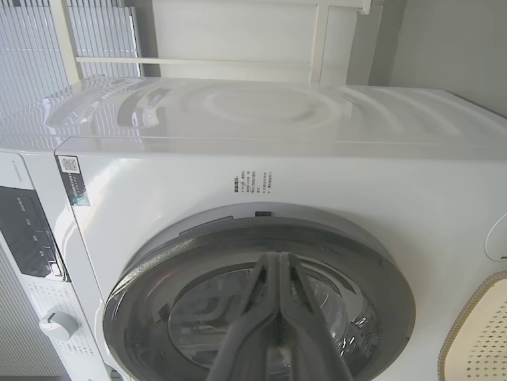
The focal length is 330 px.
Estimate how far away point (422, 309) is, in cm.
56.1
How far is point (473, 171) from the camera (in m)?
0.42
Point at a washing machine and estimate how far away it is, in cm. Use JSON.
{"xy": [152, 178], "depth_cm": 40.0}
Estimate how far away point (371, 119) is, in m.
0.56
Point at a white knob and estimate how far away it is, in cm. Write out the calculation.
Location: (57, 324)
Endpoints: (46, 314), (70, 337)
Apparent size = √((70 − 46)² + (337 − 314)²) = 33 px
Physical size ≈ 5.3 cm
Distance from the camera = focal length × physical size / apparent size = 330 × 5.3 / 33 = 53.0 cm
